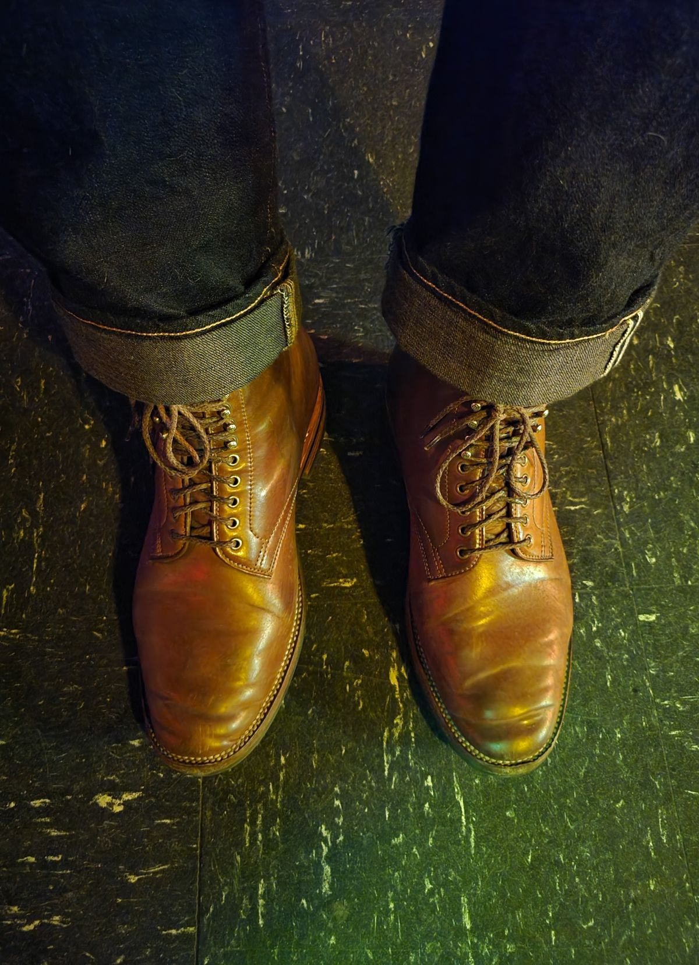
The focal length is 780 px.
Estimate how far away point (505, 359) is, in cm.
41.9
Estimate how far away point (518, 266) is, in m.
0.383
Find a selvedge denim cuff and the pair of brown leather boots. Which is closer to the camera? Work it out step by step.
Selvedge denim cuff: at (491, 341), depth: about 41.3 cm
Pair of brown leather boots: at (258, 576), depth: about 53.6 cm
Compare the depths: 41.3 < 53.6
Answer: selvedge denim cuff
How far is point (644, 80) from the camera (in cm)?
32.1
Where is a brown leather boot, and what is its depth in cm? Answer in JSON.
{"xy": [226, 564], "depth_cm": 52.9}
